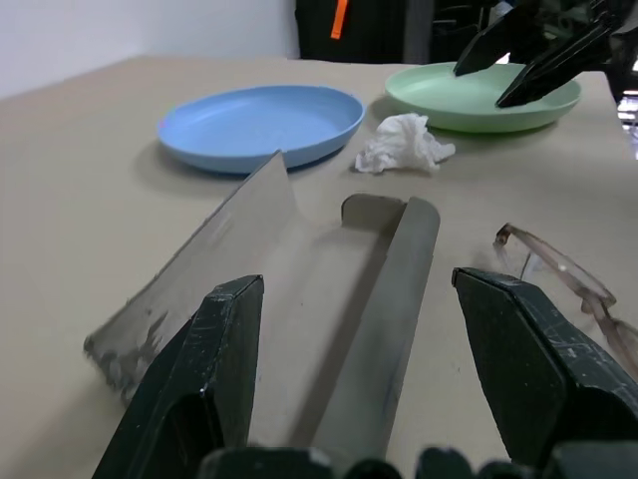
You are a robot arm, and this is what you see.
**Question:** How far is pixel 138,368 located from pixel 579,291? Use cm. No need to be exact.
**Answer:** I'd say 19 cm.

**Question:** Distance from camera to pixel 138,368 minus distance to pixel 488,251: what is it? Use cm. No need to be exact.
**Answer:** Roughly -9 cm.

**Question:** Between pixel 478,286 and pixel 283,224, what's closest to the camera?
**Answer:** Pixel 478,286 sits closer.

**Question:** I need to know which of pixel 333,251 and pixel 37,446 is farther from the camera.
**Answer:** Pixel 333,251, it's more distant.

